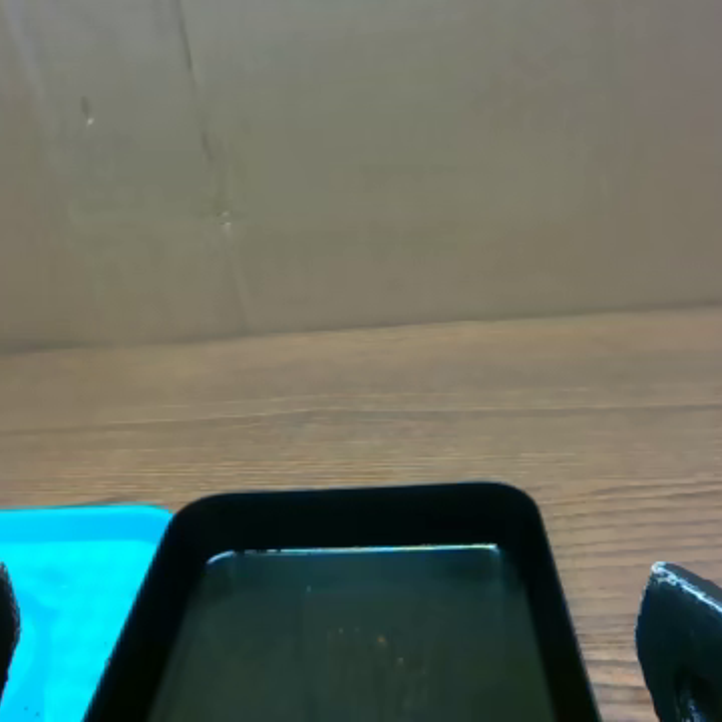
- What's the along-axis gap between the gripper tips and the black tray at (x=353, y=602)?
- 17.2 centimetres
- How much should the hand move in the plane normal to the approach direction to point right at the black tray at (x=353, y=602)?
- right 1.4 centimetres / down 17.4 centimetres
